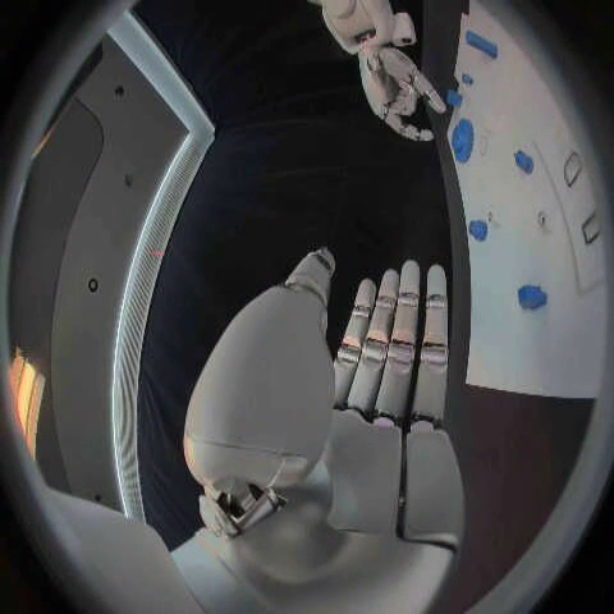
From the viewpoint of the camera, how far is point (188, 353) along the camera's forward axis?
2.291 feet

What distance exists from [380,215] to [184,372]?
1019 mm

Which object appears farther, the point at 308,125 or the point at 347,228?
the point at 308,125

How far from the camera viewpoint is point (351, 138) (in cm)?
71.3

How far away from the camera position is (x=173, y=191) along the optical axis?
0.93m

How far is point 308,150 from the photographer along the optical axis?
2.521ft

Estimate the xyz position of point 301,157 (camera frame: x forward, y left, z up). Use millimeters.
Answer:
(768, 48, 610)

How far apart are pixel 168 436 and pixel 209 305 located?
0.64 m

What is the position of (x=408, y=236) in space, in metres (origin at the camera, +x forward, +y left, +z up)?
(0.574, -0.367, 0.215)

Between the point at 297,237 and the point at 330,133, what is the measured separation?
0.56 meters

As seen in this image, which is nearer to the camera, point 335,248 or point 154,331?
point 335,248

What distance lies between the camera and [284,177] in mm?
764

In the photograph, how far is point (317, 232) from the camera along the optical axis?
64.8cm

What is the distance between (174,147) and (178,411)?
1470mm

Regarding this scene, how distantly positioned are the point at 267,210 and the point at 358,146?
1.658ft

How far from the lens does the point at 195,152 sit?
3.319ft

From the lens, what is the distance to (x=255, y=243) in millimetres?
716

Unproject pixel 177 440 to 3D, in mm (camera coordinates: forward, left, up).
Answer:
(628, 672, -537)

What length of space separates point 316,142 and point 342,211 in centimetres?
43.0

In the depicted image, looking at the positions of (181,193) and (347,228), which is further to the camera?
(181,193)

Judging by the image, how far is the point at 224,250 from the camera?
29.85 inches
